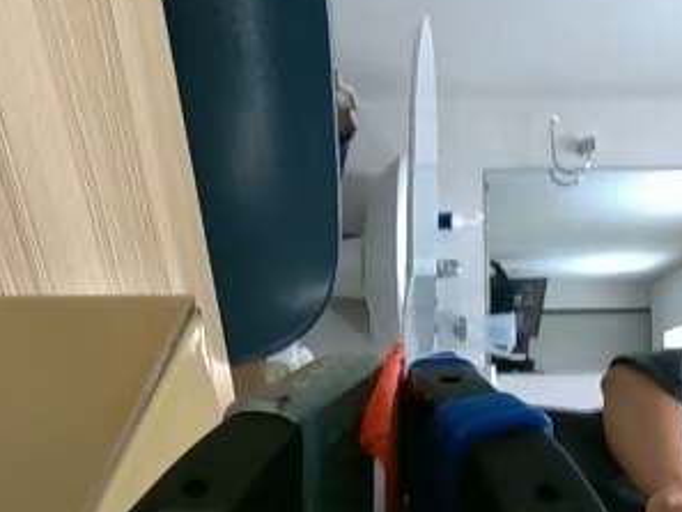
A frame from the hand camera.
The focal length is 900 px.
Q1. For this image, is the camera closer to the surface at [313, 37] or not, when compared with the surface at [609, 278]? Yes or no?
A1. Yes

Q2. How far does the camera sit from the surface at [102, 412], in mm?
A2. 199 mm

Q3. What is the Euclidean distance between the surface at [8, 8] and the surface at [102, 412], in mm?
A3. 218 mm

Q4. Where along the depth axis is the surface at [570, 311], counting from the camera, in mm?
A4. 3387 mm

